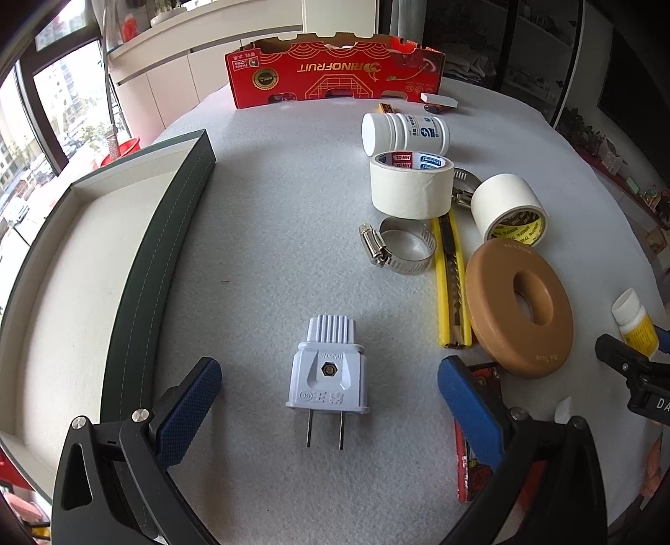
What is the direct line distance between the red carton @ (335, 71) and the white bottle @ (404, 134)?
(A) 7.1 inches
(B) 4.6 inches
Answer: (A)
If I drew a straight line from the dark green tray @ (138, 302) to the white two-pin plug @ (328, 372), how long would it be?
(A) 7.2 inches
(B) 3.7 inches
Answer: (B)
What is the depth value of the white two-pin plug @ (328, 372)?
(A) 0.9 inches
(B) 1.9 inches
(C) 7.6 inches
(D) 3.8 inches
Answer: (D)
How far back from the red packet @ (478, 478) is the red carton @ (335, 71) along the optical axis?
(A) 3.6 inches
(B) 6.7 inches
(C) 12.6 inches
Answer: (B)
